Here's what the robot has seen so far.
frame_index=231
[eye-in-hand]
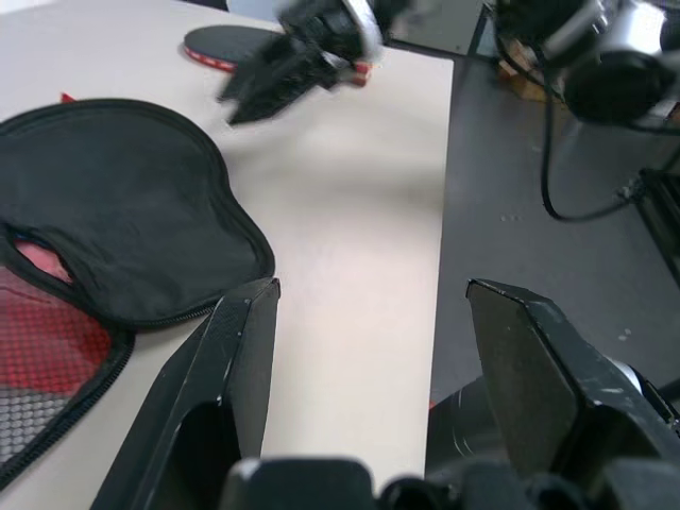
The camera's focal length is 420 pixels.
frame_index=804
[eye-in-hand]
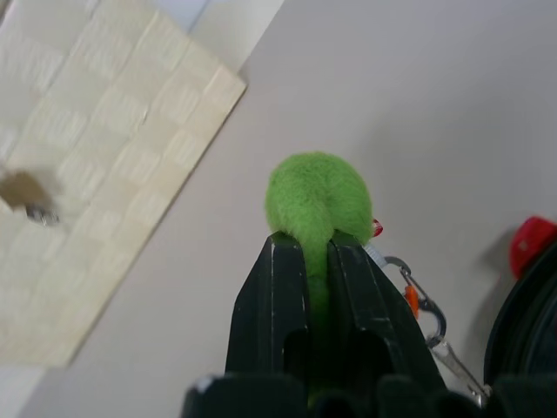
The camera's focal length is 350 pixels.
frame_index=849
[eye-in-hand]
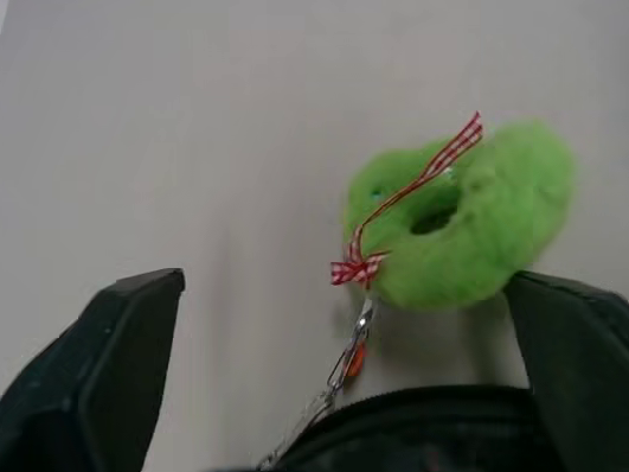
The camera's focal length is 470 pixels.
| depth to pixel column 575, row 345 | 8 cm |
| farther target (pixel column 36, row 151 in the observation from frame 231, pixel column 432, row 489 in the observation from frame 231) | pixel column 36, row 151 in the observation from frame 231 |
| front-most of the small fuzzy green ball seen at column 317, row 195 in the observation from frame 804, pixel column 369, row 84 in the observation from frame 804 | the small fuzzy green ball seen at column 317, row 195 in the observation from frame 804 |
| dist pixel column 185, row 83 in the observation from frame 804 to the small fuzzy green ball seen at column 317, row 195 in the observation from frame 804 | 26 cm |
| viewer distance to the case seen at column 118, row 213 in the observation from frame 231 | 29 cm |
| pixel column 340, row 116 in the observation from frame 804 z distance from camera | 25 cm |
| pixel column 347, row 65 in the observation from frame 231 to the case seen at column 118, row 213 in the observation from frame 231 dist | 19 cm |
